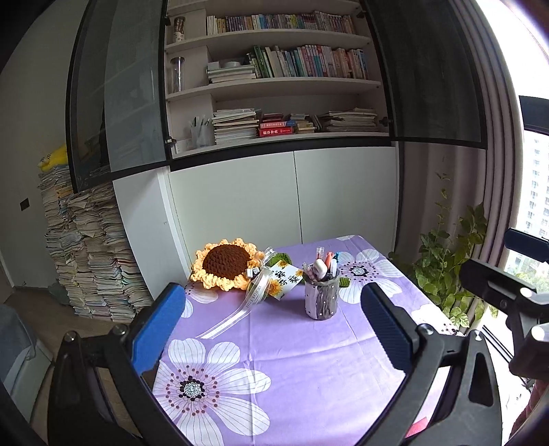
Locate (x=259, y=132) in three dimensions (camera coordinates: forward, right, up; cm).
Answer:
(79.7, -6.6, 36.9)

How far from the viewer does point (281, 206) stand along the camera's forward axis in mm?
876

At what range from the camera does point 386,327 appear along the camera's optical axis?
78 mm

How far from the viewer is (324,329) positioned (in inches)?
14.42

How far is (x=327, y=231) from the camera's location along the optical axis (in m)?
0.949

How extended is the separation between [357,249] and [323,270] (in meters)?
0.353

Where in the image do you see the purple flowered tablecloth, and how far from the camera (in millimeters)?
(292, 360), 306 millimeters

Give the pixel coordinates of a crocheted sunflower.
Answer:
(225, 264)

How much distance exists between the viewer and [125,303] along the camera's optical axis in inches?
37.76

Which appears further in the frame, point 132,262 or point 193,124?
point 132,262

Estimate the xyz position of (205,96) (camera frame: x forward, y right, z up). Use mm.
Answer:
(755, -303, 550)

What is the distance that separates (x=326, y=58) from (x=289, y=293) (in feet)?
3.532

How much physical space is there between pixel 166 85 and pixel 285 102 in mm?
634

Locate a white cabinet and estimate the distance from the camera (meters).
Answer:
(292, 199), 0.873 meters

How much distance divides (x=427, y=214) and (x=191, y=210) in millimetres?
1065

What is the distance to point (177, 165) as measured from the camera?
774 mm

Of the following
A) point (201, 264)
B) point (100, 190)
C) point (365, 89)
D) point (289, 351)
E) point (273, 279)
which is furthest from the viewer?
point (365, 89)

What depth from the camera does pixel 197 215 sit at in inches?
33.00

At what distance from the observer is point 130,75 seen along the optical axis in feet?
1.597

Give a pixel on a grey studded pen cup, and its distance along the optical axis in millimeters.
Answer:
(322, 300), 370 millimeters

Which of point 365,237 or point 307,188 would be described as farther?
point 365,237
